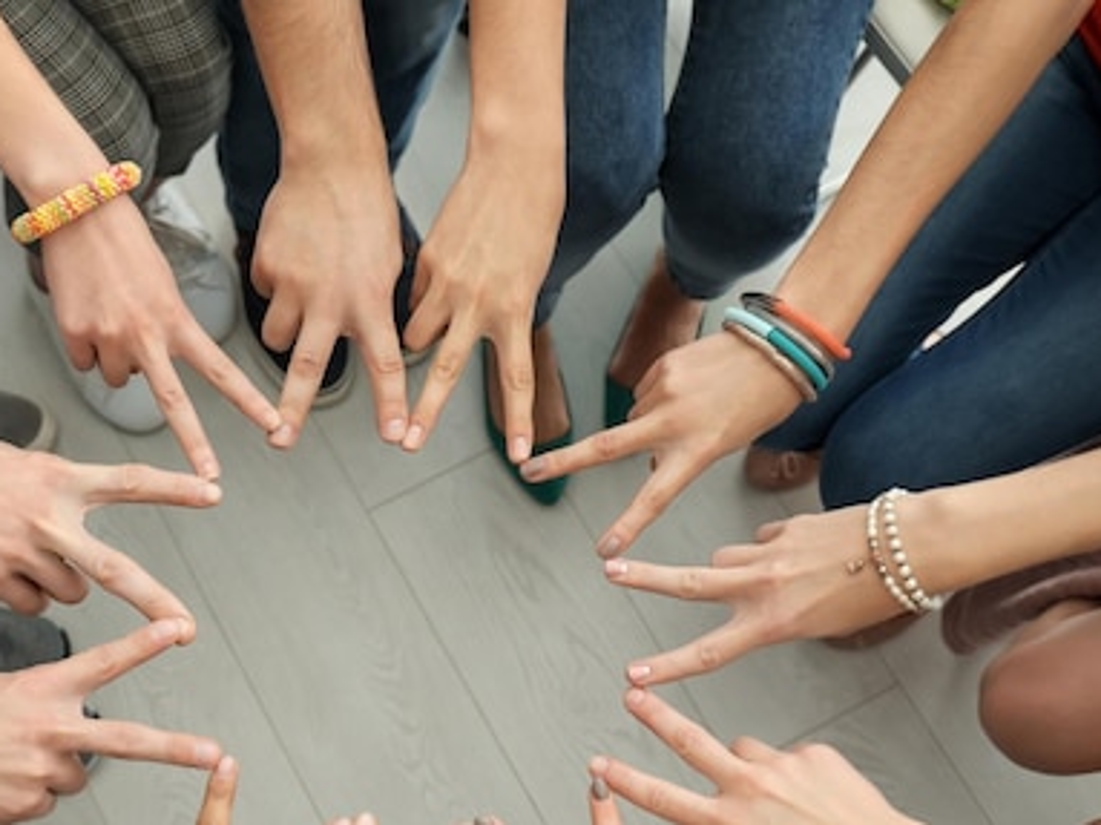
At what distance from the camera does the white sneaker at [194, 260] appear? It's roughly 142.9 centimetres from the lens.
